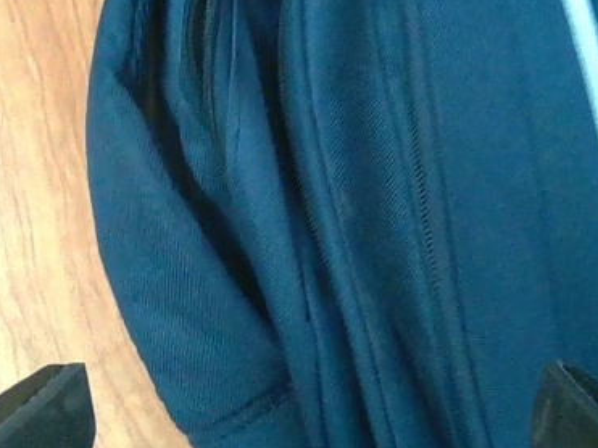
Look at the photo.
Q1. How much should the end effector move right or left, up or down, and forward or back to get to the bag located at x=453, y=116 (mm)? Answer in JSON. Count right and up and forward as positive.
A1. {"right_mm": 37, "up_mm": 13, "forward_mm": 89}

